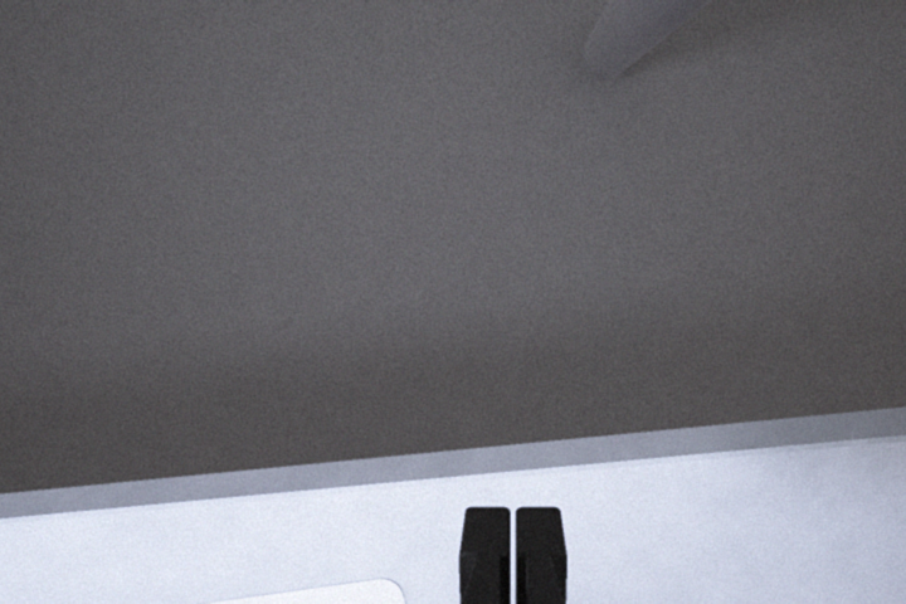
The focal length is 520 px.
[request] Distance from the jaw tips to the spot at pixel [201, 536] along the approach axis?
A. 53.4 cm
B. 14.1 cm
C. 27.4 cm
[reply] B.
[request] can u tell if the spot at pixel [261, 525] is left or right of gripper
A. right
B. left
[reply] B.
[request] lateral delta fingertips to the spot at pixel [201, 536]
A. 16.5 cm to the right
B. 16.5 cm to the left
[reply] B.
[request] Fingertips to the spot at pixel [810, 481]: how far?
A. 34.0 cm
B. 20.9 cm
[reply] B.
